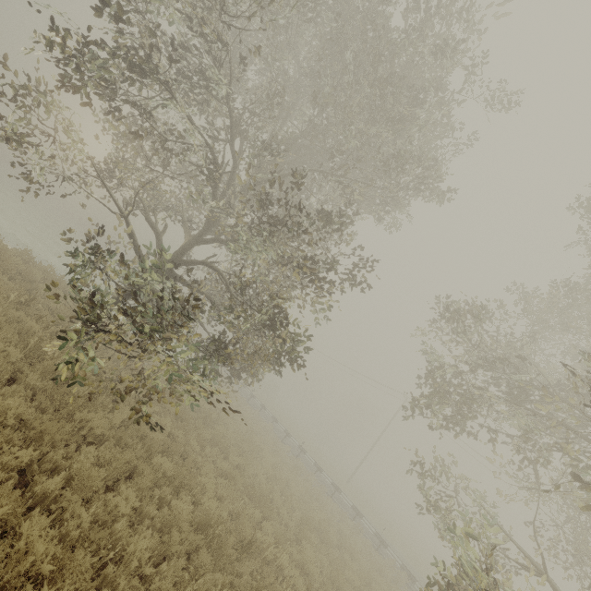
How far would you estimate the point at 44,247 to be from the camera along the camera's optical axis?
70.5ft

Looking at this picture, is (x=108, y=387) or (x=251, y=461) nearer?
(x=108, y=387)

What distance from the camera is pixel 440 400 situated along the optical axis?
10.1 metres

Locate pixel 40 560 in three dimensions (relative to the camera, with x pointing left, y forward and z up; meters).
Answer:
(3.17, 3.67, -3.28)

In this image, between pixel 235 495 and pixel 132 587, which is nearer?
pixel 132 587

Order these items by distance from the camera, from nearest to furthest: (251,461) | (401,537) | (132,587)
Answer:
(132,587)
(251,461)
(401,537)

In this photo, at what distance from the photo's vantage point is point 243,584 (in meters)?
5.86

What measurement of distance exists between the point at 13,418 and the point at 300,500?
42.7 feet

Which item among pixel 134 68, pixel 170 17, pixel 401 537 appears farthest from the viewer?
pixel 401 537

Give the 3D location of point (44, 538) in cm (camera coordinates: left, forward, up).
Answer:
(321, 379, -312)

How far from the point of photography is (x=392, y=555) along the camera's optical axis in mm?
17719

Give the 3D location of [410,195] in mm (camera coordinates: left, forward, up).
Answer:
(-4356, 11195, 3796)

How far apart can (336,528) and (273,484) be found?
487cm

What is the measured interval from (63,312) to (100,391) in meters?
6.51

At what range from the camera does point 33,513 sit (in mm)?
4055

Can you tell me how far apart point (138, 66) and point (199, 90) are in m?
1.72

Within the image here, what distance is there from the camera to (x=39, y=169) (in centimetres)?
714

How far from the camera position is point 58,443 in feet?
18.1

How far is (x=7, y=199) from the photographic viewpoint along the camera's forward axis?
28.4 m

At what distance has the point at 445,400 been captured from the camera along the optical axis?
9.91 meters

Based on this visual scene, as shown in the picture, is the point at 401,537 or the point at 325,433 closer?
the point at 401,537

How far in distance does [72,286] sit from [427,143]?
499 inches
